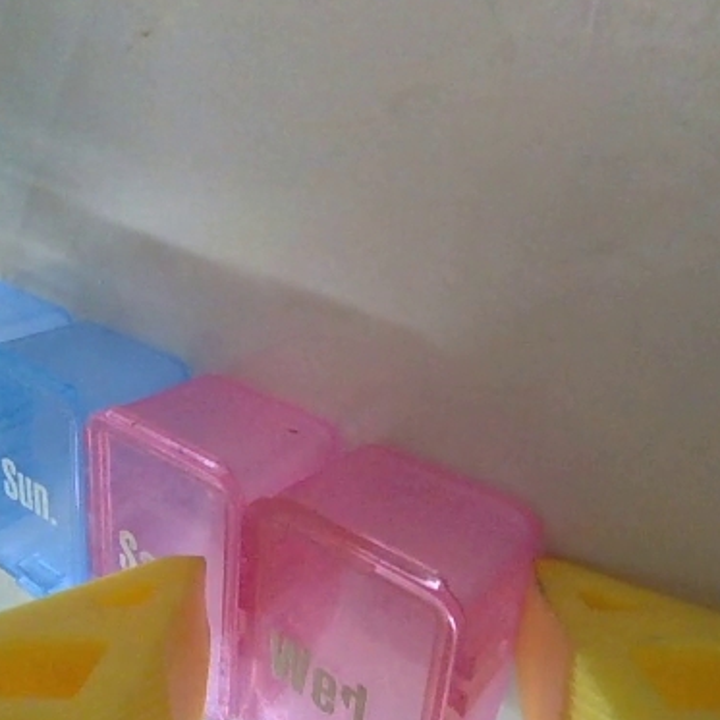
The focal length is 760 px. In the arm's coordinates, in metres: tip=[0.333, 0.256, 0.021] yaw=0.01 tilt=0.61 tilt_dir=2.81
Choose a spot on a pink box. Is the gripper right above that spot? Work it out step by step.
Pink box: at (381, 680)
Where the gripper would land: (368, 593)
Offset right in the picture ≈ 0.010 m
Offset up in the picture ≈ 0.002 m
Picture right, in the arm's axes = (cos(yaw), sin(yaw)) = (cos(0.01), sin(0.01)) = (1.000, 0.010)
Picture up, in the arm's axes = (-sin(yaw), cos(yaw)) = (-0.010, 1.000)
Move = offset right × picture right + offset up × picture up = 0.010 × (1.000, 0.010) + 0.002 × (-0.010, 1.000) = (0.010, 0.002) m
New position = tip + move = (0.333, 0.256) + (0.010, 0.002) = (0.343, 0.258) m
Length of the move = √(0.010² + 0.002²) = 0.010 m
Lined up (within 0.02 m)? 0.010 < 0.02, so yes
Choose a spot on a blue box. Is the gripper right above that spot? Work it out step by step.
Blue box: at (33, 439)
Where the gripper would land: (368, 593)
Offset right in the picture ≈ -0.048 m
Offset up in the picture ≈ 0.013 m
Picture right, in the arm's axes = (cos(yaw), sin(yaw)) = (cos(0.01), sin(0.01)) = (1.000, 0.010)
Picture up, in the arm's axes = (-sin(yaw), cos(yaw)) = (-0.010, 1.000)
Move = offset right × picture right + offset up × picture up = -0.048 × (1.000, 0.010) + 0.013 × (-0.010, 1.000) = (-0.048, 0.013) m
New position = tip + move = (0.333, 0.256) + (-0.048, 0.013) = (0.285, 0.269) m
Length of the move = √((-0.048)² + 0.013²) = 0.050 m
Lined up (within 0.02 m)? 0.050 ≥ 0.02, so no
